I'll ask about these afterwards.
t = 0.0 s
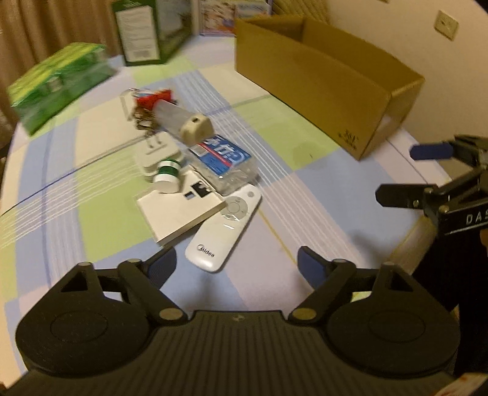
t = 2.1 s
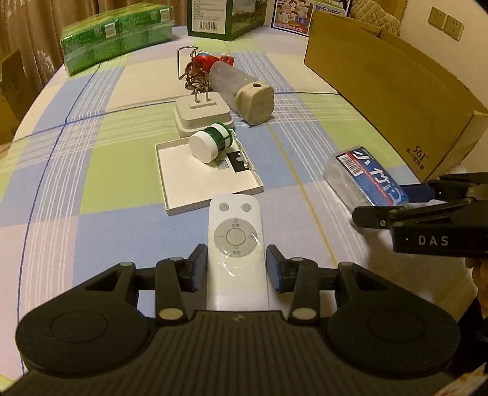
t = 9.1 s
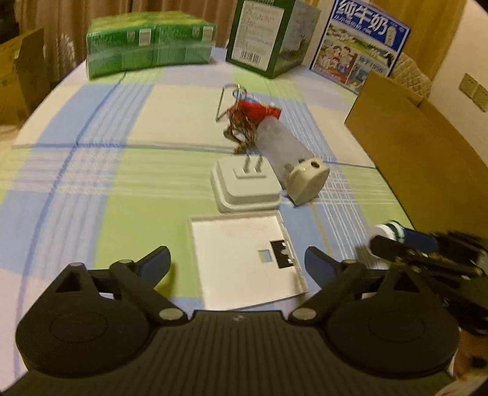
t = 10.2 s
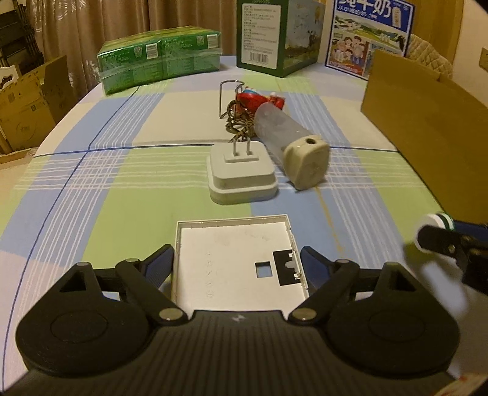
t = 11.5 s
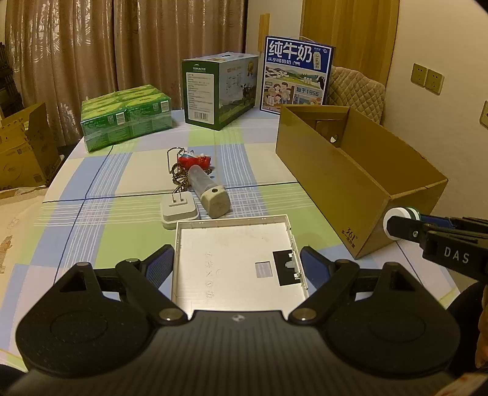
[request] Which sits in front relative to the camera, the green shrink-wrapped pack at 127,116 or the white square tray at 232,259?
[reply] white square tray
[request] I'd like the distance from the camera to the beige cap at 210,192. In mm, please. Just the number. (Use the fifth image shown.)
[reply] 363
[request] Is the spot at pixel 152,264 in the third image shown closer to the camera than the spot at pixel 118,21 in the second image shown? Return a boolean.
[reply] True
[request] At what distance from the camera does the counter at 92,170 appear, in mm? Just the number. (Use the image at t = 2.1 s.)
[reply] 211
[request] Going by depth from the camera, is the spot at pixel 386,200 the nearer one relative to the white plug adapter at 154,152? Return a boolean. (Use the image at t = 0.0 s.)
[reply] True
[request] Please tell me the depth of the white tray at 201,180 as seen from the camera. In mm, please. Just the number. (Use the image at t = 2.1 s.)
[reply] 212
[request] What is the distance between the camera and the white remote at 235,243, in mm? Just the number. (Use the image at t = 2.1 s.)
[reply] 153
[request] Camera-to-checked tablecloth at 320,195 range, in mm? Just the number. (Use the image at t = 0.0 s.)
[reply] 288
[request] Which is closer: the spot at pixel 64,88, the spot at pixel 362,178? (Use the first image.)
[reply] spot at pixel 362,178
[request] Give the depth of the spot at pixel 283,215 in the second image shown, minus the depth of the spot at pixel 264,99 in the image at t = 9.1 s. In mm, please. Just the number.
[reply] -191
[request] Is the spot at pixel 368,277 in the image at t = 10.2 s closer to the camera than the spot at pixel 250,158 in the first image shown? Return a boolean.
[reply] True
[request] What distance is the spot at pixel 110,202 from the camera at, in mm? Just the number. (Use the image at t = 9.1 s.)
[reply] 196
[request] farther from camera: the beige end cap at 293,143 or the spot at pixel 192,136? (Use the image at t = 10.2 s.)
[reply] spot at pixel 192,136
